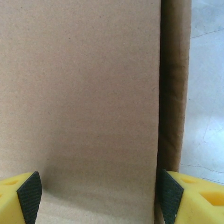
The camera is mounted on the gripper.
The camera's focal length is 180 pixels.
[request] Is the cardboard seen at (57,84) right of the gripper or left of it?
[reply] Left
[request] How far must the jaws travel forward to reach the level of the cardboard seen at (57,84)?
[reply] Approximately 2.4 cm
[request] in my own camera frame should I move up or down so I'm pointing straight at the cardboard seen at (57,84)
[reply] Up
